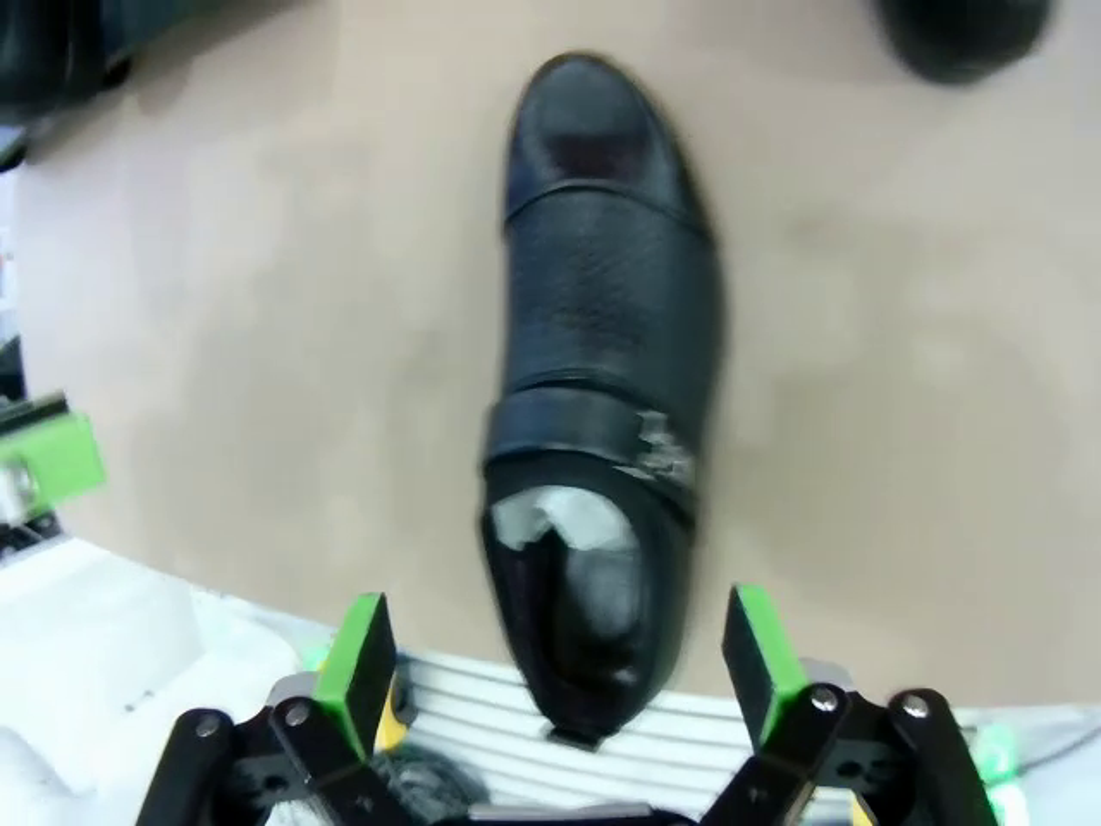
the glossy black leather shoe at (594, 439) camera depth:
0.194 m.
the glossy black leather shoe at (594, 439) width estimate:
0.074 m.
